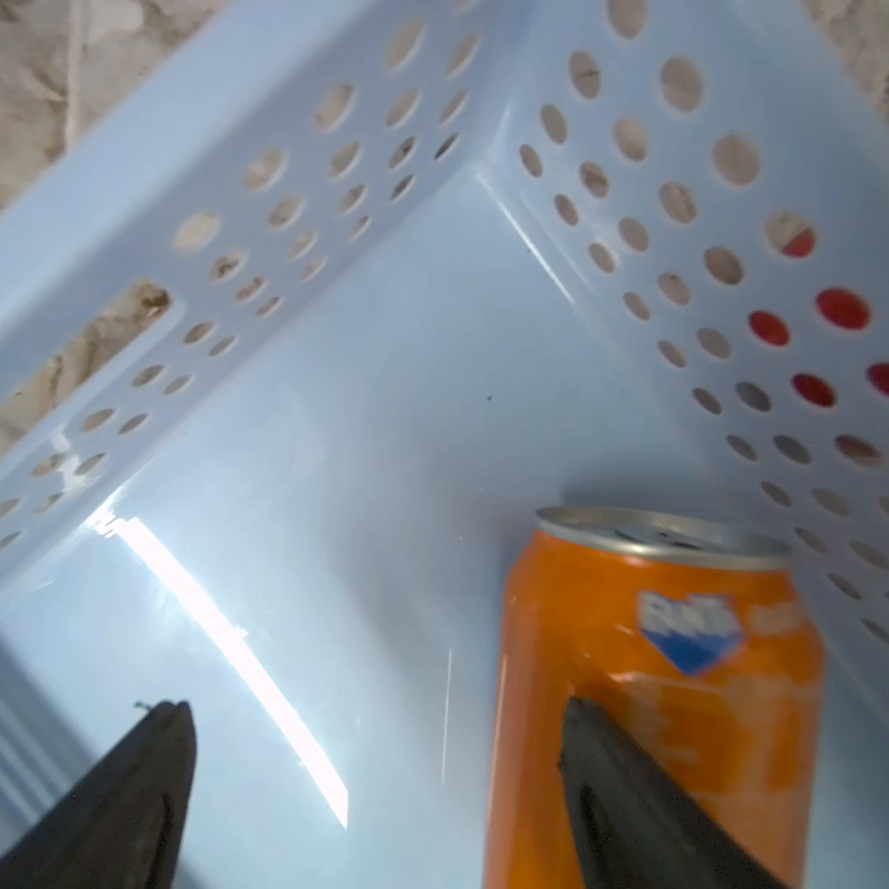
Q: How much farther forward along the gripper's pointing direction is the pale blue basket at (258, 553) than the fingertips? Use inches.
A: 2.3 inches
Q: The pale blue basket right of the gripper?
A: No
Q: What's the along-axis gap between the gripper tips and the orange can? Use inches.
A: 0.4 inches
Q: In the camera on the hand, the orange can is how much up or down from the gripper center line? Use inches.
A: 0.7 inches up
Q: How far laterally do the gripper fingers have to travel to be aligned with the orange can? Use inches.
A: 2.0 inches to the right
